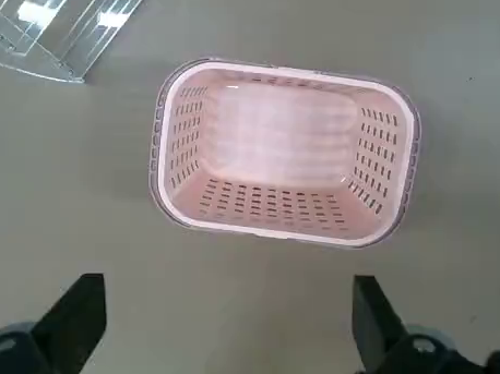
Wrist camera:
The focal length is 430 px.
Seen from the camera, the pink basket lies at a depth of 19 inches.
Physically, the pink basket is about 12 inches in length.
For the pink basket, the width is 8 inches.
